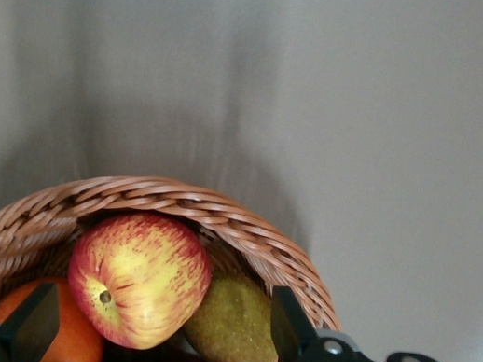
Any idea how wide the apple at x=139, y=273 is? Approximately 0.069 m
